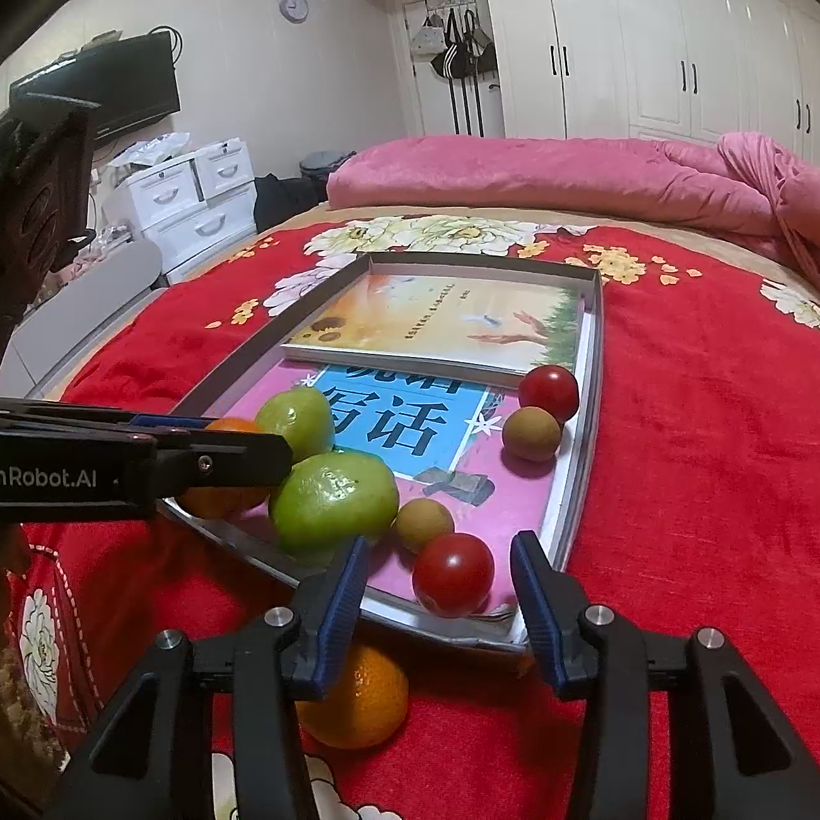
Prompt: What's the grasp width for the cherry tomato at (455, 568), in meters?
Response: About 0.027 m.

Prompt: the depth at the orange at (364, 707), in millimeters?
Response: About 97 mm.

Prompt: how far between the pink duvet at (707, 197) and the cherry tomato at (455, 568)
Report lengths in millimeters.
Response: About 714 mm.

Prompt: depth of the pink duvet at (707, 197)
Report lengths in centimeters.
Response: About 44.3 cm.

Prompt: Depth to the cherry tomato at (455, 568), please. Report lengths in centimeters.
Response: About 12.2 cm.

